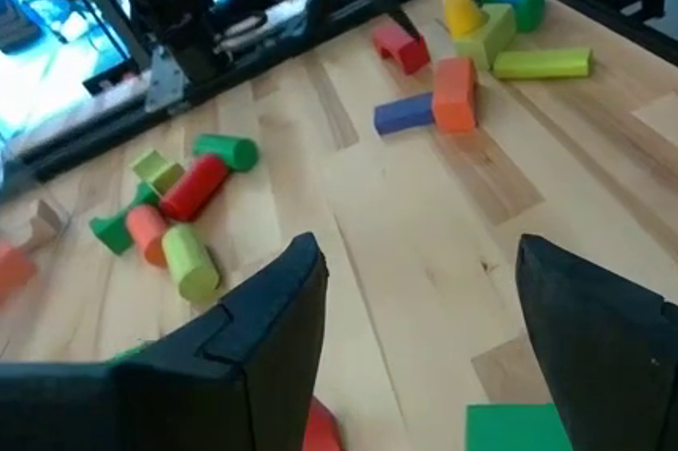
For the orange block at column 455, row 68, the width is 32 mm.
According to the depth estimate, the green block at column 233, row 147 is 457 mm from the camera.
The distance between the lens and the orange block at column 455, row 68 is 417 mm.
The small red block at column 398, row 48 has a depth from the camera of 477 mm.
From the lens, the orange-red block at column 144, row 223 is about 420 mm away.
